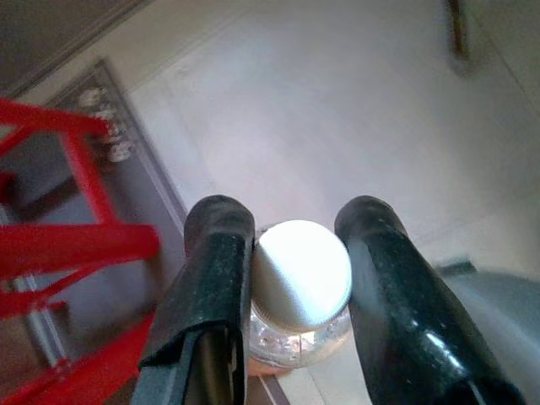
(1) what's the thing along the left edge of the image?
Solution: It's a bright red frame made of bars.
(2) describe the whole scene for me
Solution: Two black gripper fingers are on either side of a clear container with a round white top, seen from above. A bright red frame stands on the left, over a dark mat with a pale pattern. The rest of the background is mostly a light-coloured floor.
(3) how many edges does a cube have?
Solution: 12 edges
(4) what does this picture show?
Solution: A wrist camera view of a black two-fingered gripper around a white-topped clear container, with a pale floor and a red frame in the background.
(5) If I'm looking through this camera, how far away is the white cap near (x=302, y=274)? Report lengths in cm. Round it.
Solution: 8
